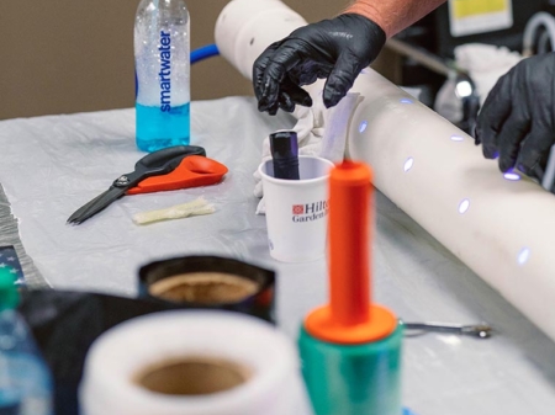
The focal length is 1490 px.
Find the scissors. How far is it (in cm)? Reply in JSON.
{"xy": [157, 177], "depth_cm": 176.1}
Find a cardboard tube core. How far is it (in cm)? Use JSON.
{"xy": [193, 376], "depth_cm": 108.8}
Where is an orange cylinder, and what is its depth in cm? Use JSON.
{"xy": [349, 264], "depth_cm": 115.6}
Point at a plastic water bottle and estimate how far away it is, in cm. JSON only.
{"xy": [162, 68], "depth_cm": 185.1}
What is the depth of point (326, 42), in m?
1.771
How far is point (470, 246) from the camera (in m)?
1.512
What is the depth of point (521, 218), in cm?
146.7
